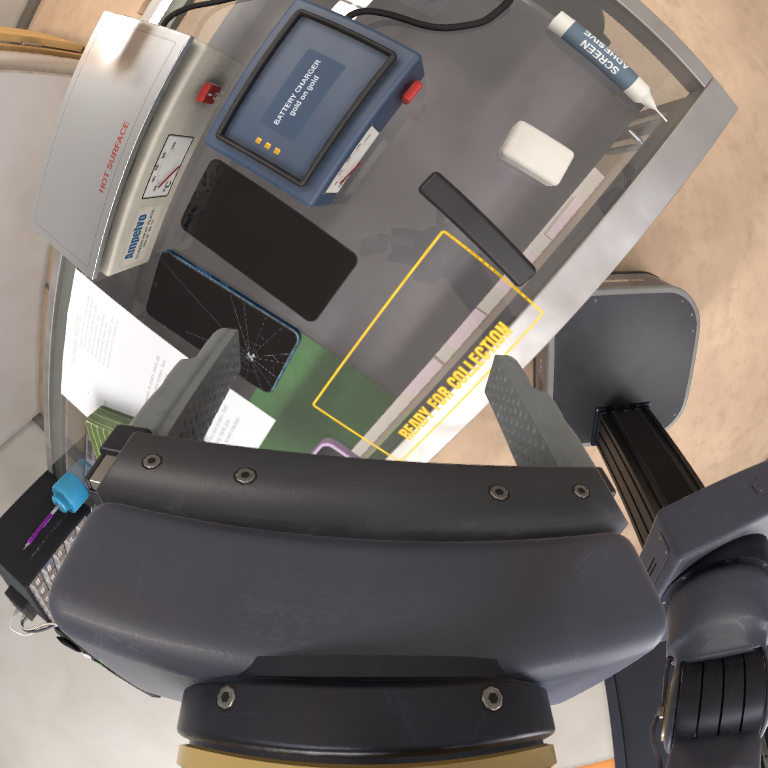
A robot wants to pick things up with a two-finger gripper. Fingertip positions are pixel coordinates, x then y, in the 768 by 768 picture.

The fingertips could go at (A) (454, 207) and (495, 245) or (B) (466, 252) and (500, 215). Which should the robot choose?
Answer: B

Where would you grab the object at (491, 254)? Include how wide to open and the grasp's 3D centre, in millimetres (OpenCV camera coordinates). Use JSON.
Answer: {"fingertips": [[456, 245], [495, 207]], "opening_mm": 43, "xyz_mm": [68, -118, 263]}

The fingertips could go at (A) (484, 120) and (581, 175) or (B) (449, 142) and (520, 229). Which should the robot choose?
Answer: A

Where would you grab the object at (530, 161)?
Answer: [[513, 185], [544, 129]]

